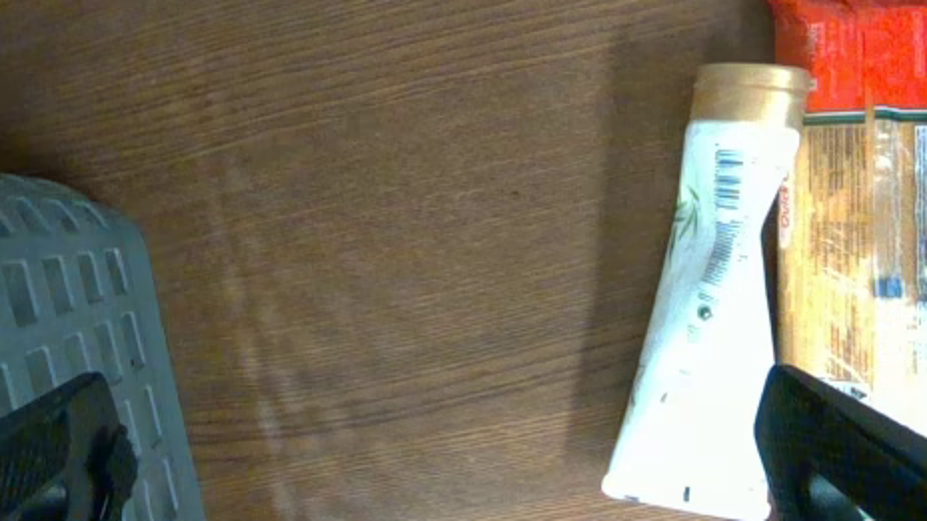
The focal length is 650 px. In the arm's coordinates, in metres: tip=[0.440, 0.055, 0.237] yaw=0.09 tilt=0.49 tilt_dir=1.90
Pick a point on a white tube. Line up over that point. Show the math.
White tube: at (686, 466)
Spot straight below the gripper: (500, 252)
Gap right in the image ~ 0.091 m
Gap up in the image ~ -0.099 m
Image right, in the arm's axes = (cos(yaw), sin(yaw)) = (cos(0.09), sin(0.09)) = (0.996, 0.090)
Image up, in the arm's axes = (-sin(yaw), cos(yaw)) = (-0.090, 0.996)
Move = gap right * image right + gap up * image up = 0.091 * (0.996, 0.090) + (-0.099) * (-0.090, 0.996) = (0.100, -0.090) m
New position = tip + move = (0.440, 0.055) + (0.100, -0.090) = (0.540, -0.035) m
Distance to move = sqrt(0.100**2 + (-0.090)**2) = 0.135 m
Lined up already (within 0.02 m)? 0.135 >= 0.02, so no
